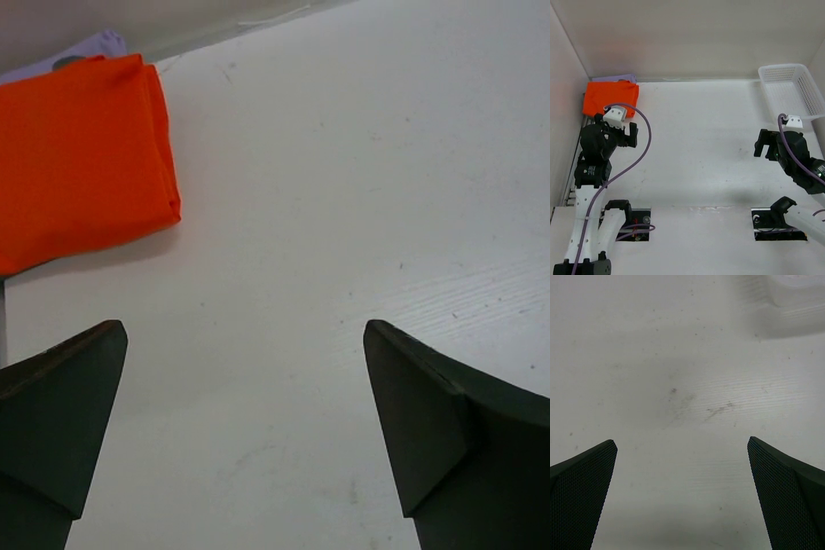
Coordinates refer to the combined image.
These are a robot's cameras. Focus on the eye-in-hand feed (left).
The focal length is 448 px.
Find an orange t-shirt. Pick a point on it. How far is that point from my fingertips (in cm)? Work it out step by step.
Where the fingertips would meet: at (241, 331), depth: about 14.9 cm
Orange t-shirt: at (41, 161), depth: about 43.1 cm
Forward = object depth - fingertip depth = 43.1 - 14.9 = 28.2 cm
Right of the fingertips: about -20.3 cm
Down from the fingertips: about -13.4 cm
Straight-line distance = sqrt(forward^2 + right^2 + down^2) = sqrt(28.2^2 + (-20.3)^2 + (-13.4)^2) = 37.2 cm
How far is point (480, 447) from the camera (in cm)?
7.2
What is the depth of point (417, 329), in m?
0.392
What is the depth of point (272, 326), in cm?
40.8
